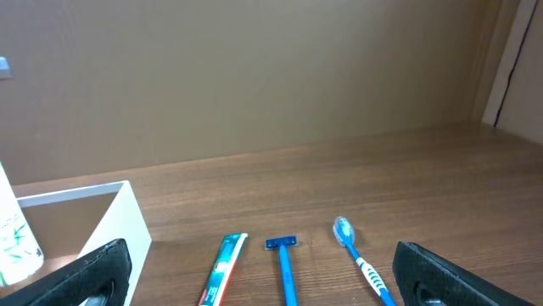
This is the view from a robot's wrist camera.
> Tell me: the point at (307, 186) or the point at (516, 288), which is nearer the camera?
the point at (516, 288)
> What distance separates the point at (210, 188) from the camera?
approx. 50.9 cm
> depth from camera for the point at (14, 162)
approx. 59.5 cm
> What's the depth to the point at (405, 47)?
approx. 55.1 cm
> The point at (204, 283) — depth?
approx. 31.7 cm
